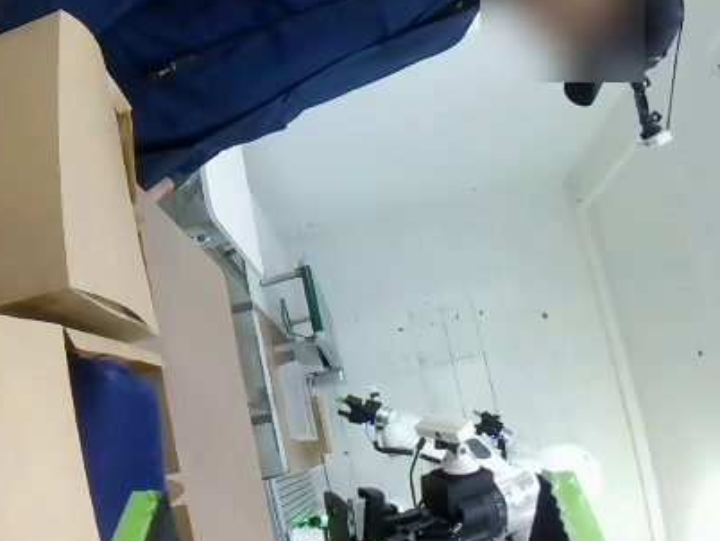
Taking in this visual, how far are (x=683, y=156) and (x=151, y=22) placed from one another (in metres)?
2.484

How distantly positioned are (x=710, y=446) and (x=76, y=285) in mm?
2832

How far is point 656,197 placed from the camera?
2.833 m

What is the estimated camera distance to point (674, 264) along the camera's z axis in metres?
2.737

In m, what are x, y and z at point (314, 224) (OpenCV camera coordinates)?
(-0.272, -0.275, 3.880)

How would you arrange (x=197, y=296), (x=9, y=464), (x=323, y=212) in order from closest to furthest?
(x=9, y=464) → (x=197, y=296) → (x=323, y=212)

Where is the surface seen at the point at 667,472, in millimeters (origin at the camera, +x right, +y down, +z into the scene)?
(1546, 984, 2899)

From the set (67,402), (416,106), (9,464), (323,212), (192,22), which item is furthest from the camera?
(323,212)

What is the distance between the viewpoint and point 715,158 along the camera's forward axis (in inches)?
90.91

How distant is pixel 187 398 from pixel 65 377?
50.7cm

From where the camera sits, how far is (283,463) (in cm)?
201.6

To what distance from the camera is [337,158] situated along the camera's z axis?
10.921 ft

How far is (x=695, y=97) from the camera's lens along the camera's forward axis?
236.1 centimetres

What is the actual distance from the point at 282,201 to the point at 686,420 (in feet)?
7.875

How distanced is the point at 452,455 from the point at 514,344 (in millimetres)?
3039

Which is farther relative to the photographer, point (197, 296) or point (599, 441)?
point (599, 441)

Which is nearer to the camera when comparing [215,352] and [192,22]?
[192,22]

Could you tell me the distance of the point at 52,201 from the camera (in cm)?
40.2

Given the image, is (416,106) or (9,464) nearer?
(9,464)

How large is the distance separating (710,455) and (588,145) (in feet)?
6.028

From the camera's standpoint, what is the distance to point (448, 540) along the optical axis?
60.0 cm

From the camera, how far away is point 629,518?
317.6 centimetres

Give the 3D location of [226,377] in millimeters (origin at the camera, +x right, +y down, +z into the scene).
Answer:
(-232, 184, 1103)
